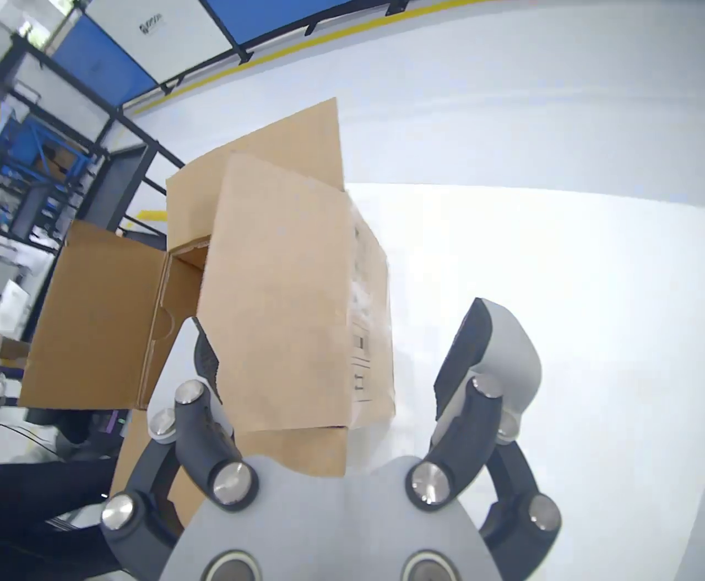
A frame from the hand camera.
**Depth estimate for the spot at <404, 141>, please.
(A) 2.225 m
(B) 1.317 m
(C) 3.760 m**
(B)

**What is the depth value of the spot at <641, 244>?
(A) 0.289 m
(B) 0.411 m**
(A)

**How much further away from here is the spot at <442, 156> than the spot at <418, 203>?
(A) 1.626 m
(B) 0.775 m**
(B)

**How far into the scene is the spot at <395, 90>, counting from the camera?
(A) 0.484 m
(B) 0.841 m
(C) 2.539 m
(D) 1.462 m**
(D)

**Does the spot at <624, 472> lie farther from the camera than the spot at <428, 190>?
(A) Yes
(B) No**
(B)

